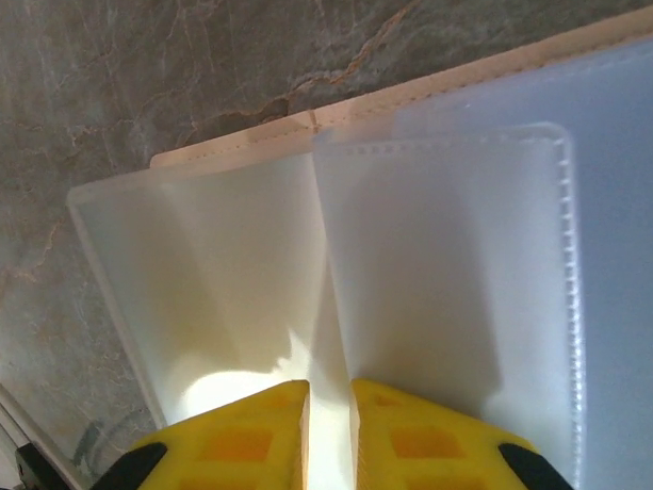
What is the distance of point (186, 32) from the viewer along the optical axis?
0.114m

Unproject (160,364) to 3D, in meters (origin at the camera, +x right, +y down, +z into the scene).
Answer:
(-0.063, 0.045, 0.158)

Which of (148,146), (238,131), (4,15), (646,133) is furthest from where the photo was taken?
(4,15)

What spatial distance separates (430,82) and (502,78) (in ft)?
0.041

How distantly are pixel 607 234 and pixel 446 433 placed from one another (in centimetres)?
4.1

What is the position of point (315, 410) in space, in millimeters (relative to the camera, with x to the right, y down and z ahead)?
(-3, 43, 108)

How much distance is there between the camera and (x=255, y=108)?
103 mm

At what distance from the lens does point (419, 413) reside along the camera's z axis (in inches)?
2.90

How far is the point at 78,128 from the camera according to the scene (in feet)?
0.545

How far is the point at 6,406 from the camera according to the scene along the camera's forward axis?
354 millimetres

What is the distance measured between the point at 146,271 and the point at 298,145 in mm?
87

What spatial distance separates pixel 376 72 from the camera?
0.081 m

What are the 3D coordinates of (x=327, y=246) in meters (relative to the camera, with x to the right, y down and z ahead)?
(0.000, 0.000, 0.090)

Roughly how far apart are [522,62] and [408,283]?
42 millimetres

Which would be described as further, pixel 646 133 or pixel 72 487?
pixel 72 487

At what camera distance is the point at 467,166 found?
6.7 centimetres

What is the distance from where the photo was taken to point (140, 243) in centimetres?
14.7

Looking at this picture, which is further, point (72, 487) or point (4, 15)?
point (72, 487)

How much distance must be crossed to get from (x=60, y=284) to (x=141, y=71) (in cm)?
13.8

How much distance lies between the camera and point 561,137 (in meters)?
0.060

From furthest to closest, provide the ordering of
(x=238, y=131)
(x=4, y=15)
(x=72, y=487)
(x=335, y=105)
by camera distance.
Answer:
(x=72, y=487), (x=4, y=15), (x=238, y=131), (x=335, y=105)

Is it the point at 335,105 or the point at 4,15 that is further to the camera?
the point at 4,15
